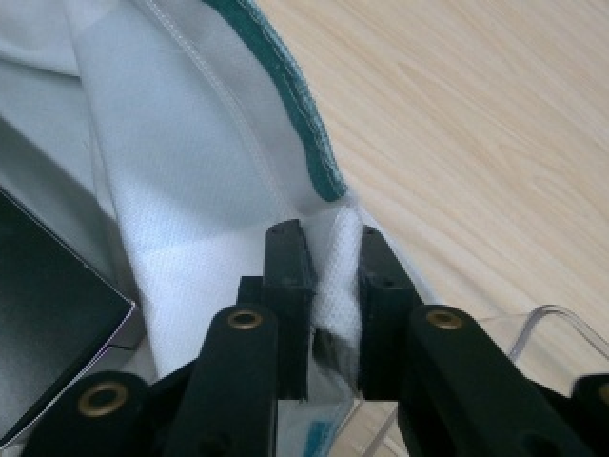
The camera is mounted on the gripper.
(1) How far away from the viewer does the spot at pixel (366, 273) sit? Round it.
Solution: 8 cm
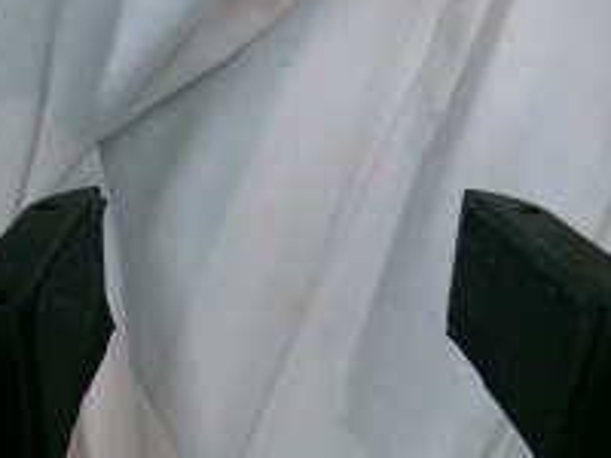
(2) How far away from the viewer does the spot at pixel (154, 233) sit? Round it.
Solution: 24 cm
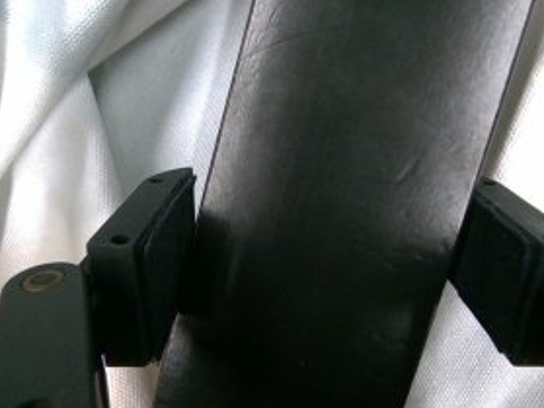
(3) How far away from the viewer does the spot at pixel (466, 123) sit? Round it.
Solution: 7 cm
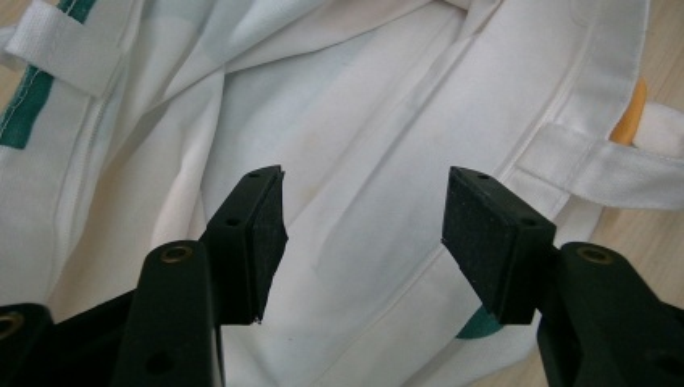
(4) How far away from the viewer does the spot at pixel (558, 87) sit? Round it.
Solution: 16 cm
